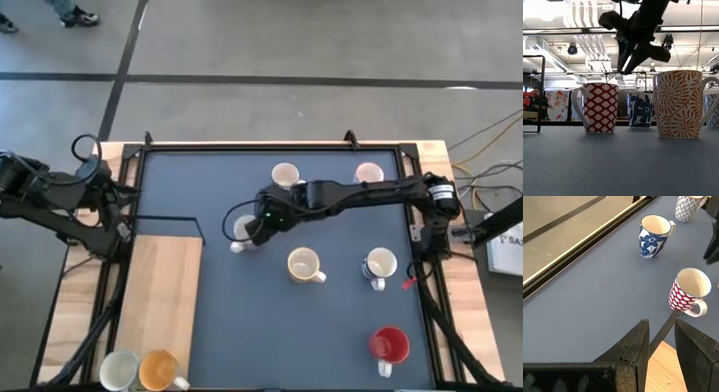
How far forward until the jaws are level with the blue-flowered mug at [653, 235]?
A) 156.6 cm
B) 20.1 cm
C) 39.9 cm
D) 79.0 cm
C

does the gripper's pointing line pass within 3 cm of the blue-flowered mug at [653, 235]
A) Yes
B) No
B

